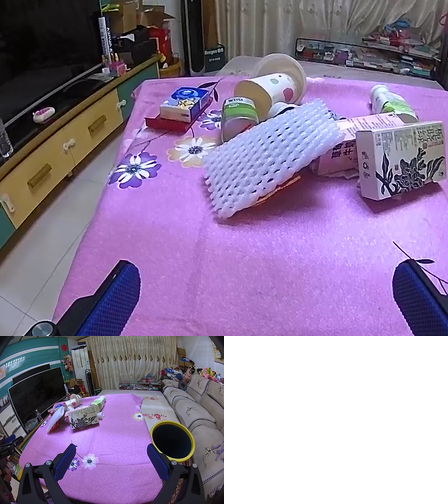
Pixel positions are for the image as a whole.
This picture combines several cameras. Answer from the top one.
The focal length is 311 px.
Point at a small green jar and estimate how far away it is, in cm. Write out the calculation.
Location: (239, 118)
Opposite edges: (221, 119), (257, 119)
Span in pixels = 257 − 221 = 36 px
Actual span ≈ 4.7 cm
Depth = focal length × actual span / span in pixels = 311 × 4.7 / 36 = 40.6 cm
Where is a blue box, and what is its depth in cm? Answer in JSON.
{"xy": [184, 103], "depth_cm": 45.7}
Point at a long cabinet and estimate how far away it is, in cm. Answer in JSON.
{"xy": [28, 181], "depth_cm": 114.6}
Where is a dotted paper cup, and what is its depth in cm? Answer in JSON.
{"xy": [273, 89], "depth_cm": 42.6}
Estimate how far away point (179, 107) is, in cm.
44.8
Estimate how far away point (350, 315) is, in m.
0.224
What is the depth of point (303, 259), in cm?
27.0
